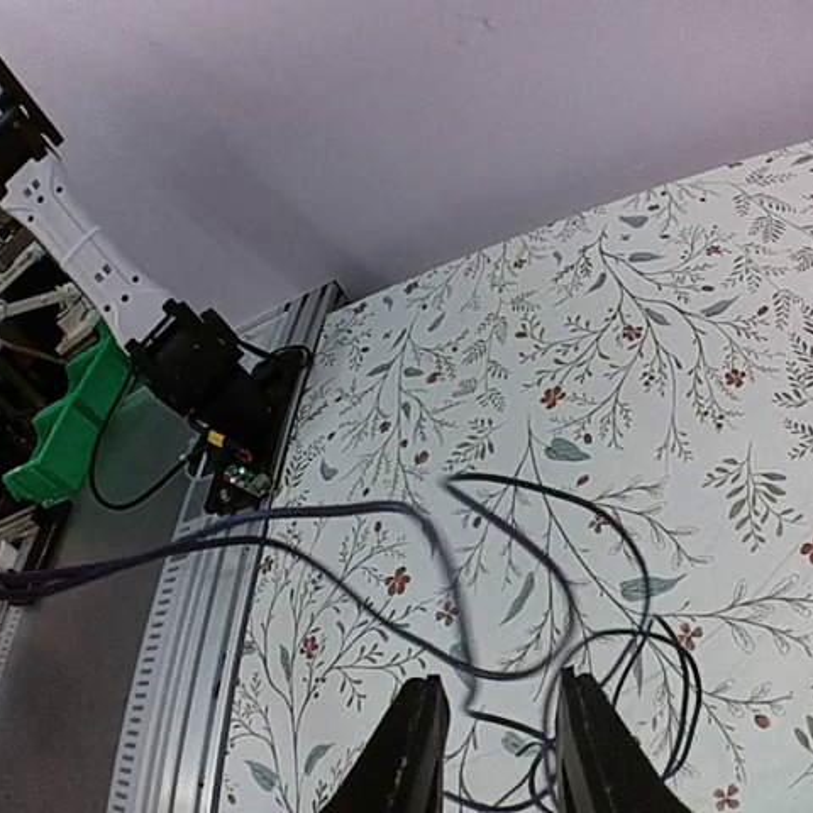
**Relative to the hand, does the floral cloth @ (764, 354) fall on the left or right?
a: left b: right**
b: right

**Would a 20 in advance of the TCP along its approach vector fall short of the floral cloth @ (764, 354)?
a: Yes b: No**
b: No

